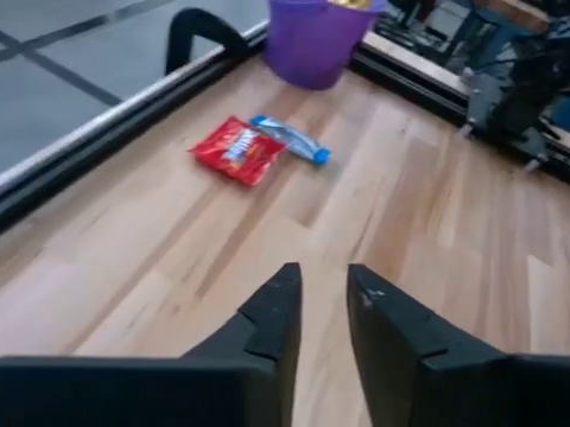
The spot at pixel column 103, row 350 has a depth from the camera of 24 centimeters.
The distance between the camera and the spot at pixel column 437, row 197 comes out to 44 centimeters.
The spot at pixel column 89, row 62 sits 183 centimeters from the camera.
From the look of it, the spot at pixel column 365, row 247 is 36 centimeters from the camera.
